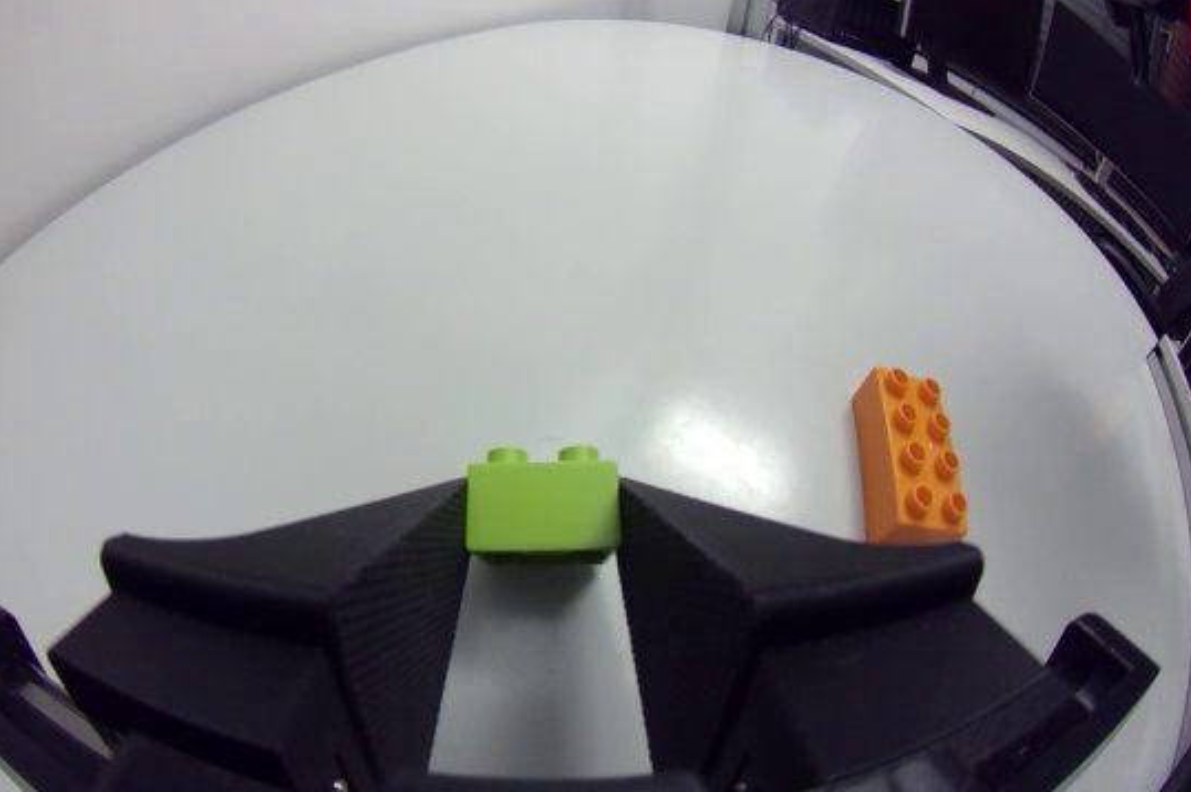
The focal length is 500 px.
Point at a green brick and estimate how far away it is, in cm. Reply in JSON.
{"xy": [545, 512], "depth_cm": 10.1}
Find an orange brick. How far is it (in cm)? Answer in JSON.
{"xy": [913, 501], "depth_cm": 11.2}
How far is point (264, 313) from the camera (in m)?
0.184
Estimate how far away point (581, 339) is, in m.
0.180
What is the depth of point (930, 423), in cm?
13.2
